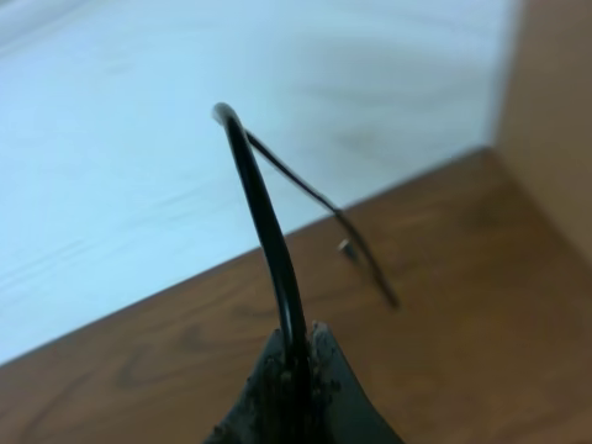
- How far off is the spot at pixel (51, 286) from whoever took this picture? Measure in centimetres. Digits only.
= 45.5
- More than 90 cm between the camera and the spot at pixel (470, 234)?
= nope
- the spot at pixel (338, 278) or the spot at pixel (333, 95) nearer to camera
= spot at pixel (333, 95)
